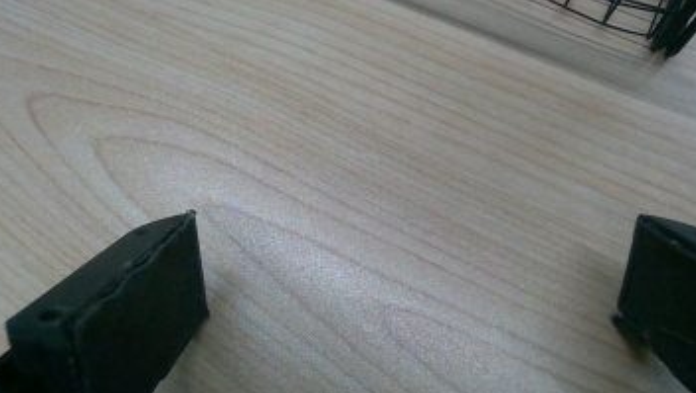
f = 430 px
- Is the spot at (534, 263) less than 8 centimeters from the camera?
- No
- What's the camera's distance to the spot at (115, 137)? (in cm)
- 12.2 centimeters
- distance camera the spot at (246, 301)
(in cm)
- 9.9 centimeters
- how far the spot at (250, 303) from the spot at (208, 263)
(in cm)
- 1.5 centimeters
